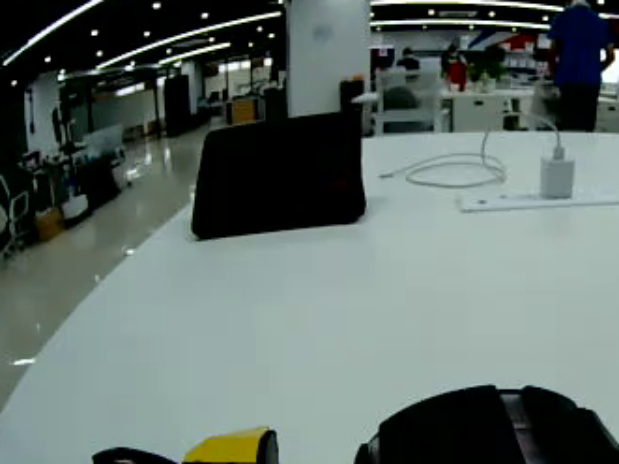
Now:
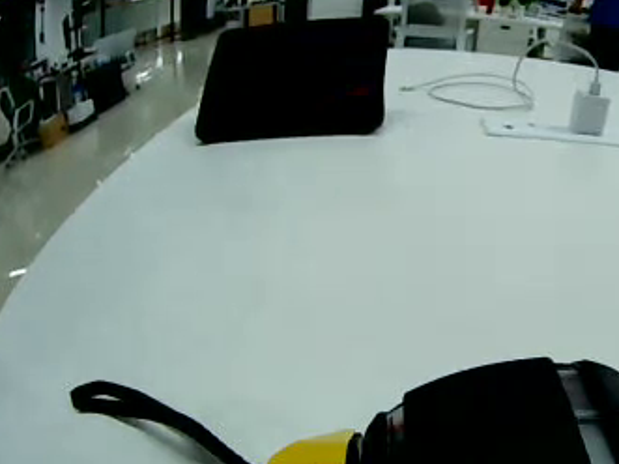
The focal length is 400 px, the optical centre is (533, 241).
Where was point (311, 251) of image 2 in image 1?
[307, 332]
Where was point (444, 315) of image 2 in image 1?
[430, 377]
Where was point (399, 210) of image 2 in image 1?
[384, 289]
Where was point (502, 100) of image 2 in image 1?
[474, 176]
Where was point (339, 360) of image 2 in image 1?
[338, 423]
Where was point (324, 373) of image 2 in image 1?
[325, 435]
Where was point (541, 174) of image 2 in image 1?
[515, 242]
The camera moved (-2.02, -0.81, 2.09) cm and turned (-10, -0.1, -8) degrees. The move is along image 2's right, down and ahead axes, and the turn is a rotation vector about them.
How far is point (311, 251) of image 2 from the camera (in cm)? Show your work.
Match in image 1: (307, 332)
Lens distortion: too large to triangulate
Depth: about 22.8 cm
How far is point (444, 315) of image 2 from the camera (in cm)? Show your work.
Match in image 1: (430, 377)
Lens distortion: too large to triangulate
Depth: about 20.8 cm
